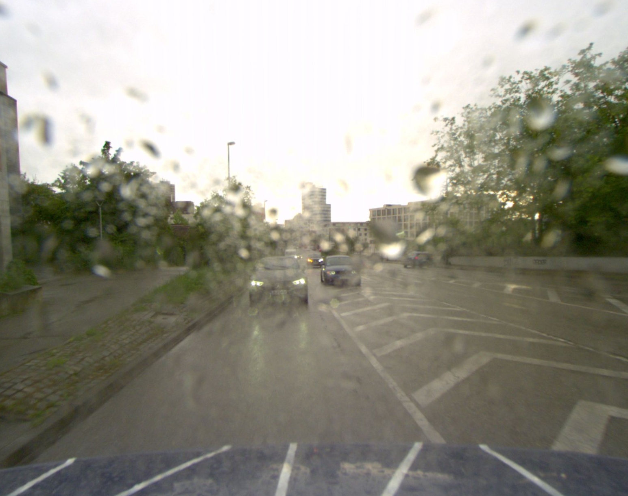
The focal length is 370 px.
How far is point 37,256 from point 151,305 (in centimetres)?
2488

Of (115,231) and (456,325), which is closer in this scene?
(456,325)

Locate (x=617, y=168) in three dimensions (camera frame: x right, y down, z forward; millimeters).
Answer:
(15364, -4016, 19956)

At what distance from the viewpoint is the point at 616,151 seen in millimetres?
19684

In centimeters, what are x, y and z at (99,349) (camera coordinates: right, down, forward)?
(-340, 159, 560)

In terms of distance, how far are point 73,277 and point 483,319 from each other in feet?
59.4

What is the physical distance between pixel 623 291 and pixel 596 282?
14.3 ft

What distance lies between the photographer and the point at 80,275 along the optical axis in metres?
19.2

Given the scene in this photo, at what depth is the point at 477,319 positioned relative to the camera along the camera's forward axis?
8.79 metres

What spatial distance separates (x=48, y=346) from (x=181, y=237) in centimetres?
4324

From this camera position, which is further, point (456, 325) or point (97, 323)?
point (456, 325)

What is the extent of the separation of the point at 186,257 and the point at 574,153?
41.1 metres

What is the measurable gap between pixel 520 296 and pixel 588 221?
14766 millimetres

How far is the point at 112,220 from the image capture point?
2255cm

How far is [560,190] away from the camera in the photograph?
21832 mm

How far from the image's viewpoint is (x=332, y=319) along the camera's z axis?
914 centimetres

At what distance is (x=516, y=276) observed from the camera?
21947 mm

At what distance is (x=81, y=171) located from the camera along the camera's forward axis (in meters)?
24.1

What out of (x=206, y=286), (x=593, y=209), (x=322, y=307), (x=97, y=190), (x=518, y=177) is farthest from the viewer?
(x=518, y=177)

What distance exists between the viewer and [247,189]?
6715 centimetres

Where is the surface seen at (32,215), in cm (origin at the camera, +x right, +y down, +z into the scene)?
(-2175, -245, 2734)

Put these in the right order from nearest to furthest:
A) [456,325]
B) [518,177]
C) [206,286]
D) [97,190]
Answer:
1. [456,325]
2. [206,286]
3. [97,190]
4. [518,177]

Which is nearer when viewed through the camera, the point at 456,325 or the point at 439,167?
the point at 456,325
